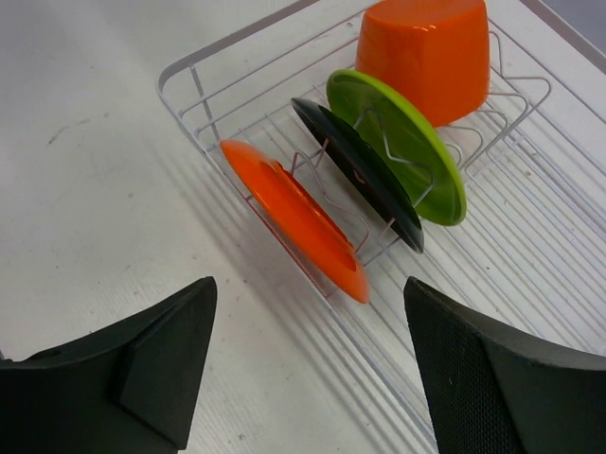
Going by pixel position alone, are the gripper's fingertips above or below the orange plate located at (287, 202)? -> In the shot, the gripper's fingertips are below the orange plate located at (287, 202).
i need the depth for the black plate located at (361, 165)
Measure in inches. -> 8.7 inches.
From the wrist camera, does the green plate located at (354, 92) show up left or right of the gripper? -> Confirmed: right.
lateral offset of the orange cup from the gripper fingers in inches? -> Something like 3.3 inches to the right.
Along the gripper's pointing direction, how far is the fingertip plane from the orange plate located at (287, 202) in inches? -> About 2.5 inches, forward only.
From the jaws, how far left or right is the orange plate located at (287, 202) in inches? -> Looks like 0.5 inches to the left.
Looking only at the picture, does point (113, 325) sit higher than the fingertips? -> No.
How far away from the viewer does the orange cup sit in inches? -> About 10.5 inches.
